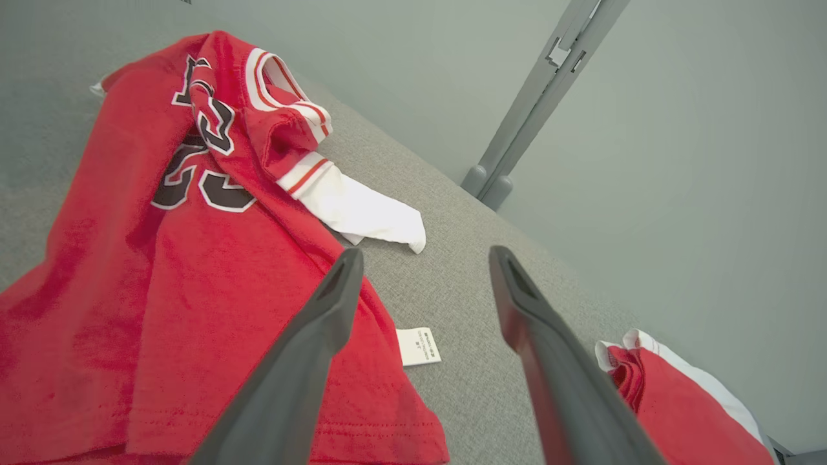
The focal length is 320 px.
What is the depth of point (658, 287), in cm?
60.2
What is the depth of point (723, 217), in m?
0.491
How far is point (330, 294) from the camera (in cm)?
8.5
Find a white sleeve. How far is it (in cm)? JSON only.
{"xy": [360, 212], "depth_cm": 25.0}
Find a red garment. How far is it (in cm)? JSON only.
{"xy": [170, 285], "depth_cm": 15.9}
